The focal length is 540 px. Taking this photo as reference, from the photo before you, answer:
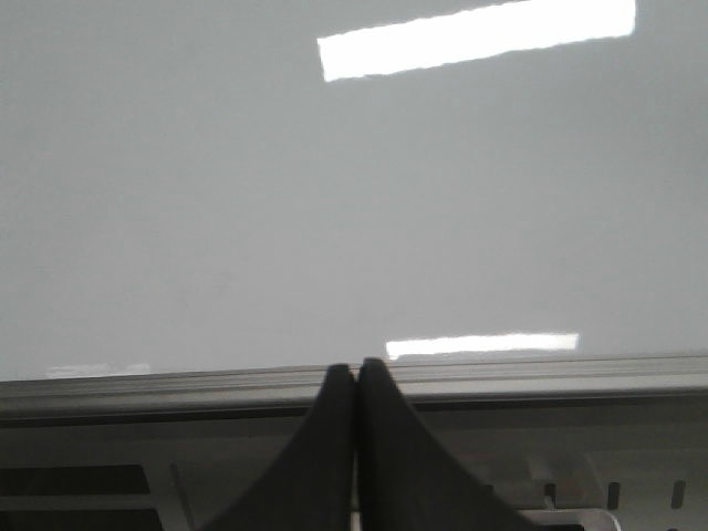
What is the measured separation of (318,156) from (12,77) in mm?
214

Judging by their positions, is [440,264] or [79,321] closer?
[440,264]

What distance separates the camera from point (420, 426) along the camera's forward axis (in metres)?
0.086

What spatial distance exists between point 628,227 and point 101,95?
1.055 ft

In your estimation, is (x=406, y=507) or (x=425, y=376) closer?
(x=406, y=507)

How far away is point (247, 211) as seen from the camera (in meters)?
0.319

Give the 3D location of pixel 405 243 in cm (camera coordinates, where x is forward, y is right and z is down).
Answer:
(30.3, 2.6, -0.6)

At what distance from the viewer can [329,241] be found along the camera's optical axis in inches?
12.19

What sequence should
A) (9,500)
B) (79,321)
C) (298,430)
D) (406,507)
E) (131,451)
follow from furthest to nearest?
(9,500), (131,451), (79,321), (298,430), (406,507)

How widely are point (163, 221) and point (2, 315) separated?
0.376ft

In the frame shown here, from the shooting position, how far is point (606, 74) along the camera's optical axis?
0.978ft

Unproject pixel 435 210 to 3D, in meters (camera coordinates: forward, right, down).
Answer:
(0.304, 0.043, -0.024)

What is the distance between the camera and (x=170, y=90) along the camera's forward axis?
338mm

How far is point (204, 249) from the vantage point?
12.60 inches

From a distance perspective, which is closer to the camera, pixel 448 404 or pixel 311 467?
pixel 311 467

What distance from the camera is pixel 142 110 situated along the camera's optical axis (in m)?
0.339

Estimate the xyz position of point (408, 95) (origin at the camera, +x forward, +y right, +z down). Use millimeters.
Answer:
(314, 29, -92)

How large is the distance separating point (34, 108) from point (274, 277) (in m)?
0.196

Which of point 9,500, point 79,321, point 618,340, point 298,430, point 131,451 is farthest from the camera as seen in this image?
point 9,500

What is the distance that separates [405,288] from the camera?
30.0cm

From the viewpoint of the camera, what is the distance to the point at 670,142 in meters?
0.290

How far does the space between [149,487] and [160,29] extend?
0.305m

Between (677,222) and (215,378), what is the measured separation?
10.33 inches
